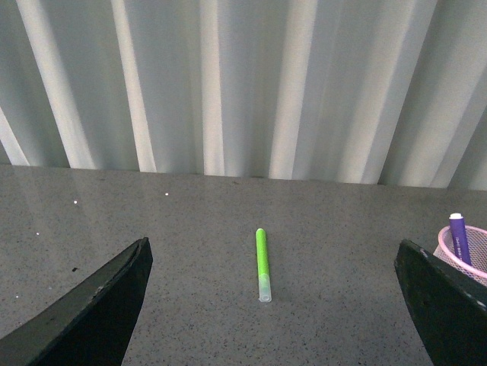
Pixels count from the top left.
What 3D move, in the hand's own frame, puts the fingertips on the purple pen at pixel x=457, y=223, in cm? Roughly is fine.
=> 26 cm to the right, 16 cm down, 23 cm forward
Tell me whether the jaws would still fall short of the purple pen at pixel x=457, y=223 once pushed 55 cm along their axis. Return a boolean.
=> false
